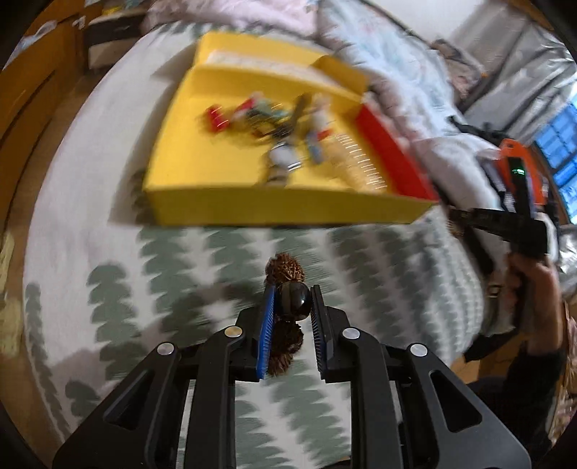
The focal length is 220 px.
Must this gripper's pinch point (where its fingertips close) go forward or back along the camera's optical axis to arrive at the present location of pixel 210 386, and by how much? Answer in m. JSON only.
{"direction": "back", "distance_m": 0.080}

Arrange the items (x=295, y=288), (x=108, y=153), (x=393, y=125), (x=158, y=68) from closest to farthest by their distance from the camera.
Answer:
(x=295, y=288)
(x=108, y=153)
(x=158, y=68)
(x=393, y=125)

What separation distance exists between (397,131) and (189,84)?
0.472m

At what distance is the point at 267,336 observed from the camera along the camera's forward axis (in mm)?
81

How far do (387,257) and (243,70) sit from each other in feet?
1.127

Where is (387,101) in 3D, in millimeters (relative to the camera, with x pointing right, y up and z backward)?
(264, 361, -483)

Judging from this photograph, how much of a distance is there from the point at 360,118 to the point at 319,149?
0.180 metres

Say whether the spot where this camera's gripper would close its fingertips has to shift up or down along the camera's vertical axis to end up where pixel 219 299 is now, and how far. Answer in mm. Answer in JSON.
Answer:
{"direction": "down", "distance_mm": 20}

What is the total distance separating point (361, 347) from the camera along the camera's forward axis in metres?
0.067

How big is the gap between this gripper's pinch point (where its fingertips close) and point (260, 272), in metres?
0.079

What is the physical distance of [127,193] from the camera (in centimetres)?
17.6

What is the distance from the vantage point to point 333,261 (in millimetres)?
237

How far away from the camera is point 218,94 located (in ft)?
0.971

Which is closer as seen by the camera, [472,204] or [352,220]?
[352,220]

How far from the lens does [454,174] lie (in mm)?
379

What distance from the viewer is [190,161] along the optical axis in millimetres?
222

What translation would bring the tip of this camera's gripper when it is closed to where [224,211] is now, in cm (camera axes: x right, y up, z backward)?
(-5.4, 5.5, -4.9)

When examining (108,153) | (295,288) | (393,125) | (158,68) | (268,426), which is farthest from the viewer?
(393,125)

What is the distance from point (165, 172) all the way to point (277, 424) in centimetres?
25.1

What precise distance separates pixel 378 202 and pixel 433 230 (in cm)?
19.6

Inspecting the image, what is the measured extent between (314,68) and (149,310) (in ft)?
2.097

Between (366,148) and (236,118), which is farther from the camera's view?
(366,148)

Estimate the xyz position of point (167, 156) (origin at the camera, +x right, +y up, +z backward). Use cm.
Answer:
(-12.3, 7.9, -19.0)

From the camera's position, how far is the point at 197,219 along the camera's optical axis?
0.179 metres

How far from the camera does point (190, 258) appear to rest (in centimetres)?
18.3

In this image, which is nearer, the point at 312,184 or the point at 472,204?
the point at 312,184

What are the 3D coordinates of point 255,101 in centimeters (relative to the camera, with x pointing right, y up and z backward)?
(-4.8, 18.8, -27.2)
